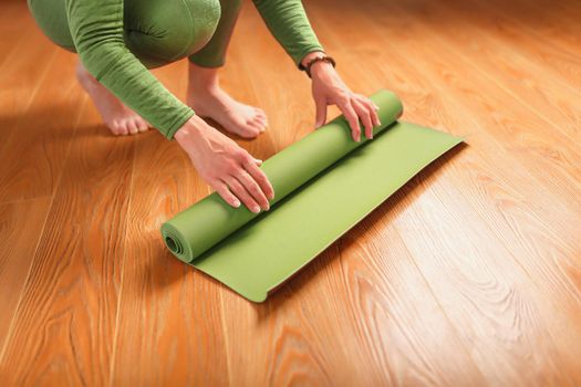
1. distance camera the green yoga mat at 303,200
1.43 m
